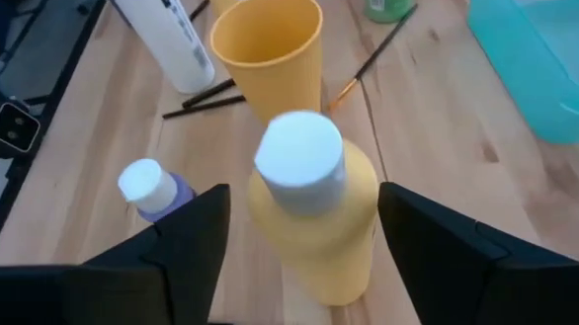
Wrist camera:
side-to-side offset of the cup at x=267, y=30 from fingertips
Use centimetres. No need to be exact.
From here, 2 cm left.
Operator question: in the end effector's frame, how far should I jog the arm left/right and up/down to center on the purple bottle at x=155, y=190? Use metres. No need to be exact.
To center the purple bottle at x=155, y=190 on the tool axis, the gripper moves 0.08 m left and 0.03 m down.
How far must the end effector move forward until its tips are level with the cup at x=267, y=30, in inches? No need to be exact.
Something like 7 in.
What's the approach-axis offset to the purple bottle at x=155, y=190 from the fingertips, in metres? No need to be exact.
Looks like 0.06 m.
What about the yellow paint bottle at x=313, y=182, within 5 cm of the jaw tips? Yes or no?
yes
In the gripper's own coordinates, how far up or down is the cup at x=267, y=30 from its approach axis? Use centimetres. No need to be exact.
For the arm to point straight at the cup at x=267, y=30, its up/down shift in the end effector's frame is 5 cm up.
